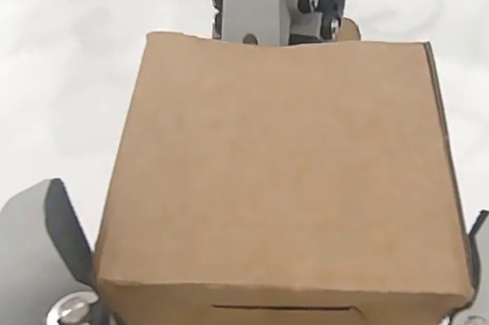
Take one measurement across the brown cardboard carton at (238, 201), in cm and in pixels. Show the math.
True size ≈ 7.6 cm
Edges: (106, 198), (460, 208)
Size in pixels = √((460 − 106)² + (208 − 198)²) = 354 px
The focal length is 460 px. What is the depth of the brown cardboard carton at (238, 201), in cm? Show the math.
Depth = focal length × true size / size in pixels = 460 × 7.6 / 354 = 9.9 cm
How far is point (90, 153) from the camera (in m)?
0.208
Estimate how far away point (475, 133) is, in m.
0.222
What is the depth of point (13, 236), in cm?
9.2
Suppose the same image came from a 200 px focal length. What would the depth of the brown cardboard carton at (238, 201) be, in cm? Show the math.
Depth = focal length × true size / size in pixels = 200 × 7.6 / 354 = 4.3 cm
